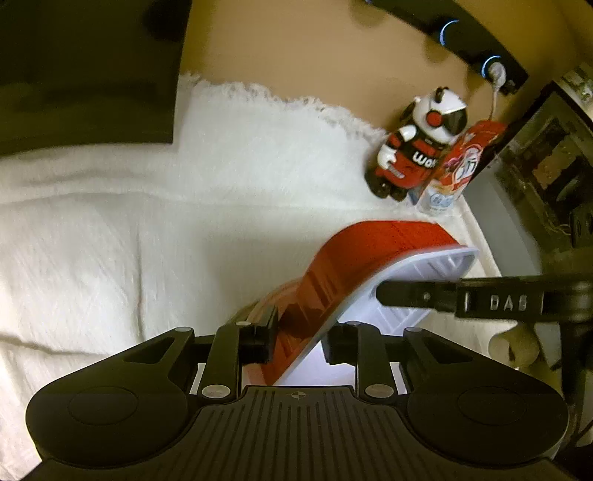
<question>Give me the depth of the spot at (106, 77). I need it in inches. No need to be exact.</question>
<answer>About 8 in</answer>
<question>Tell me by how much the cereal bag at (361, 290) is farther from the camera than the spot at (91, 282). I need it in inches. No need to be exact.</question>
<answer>I'd need a view that shows the cereal bag, and this one doesn't.</answer>
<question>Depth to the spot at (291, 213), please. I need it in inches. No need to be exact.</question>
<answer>About 16 in</answer>
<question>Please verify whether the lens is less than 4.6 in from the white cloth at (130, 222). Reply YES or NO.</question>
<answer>NO</answer>
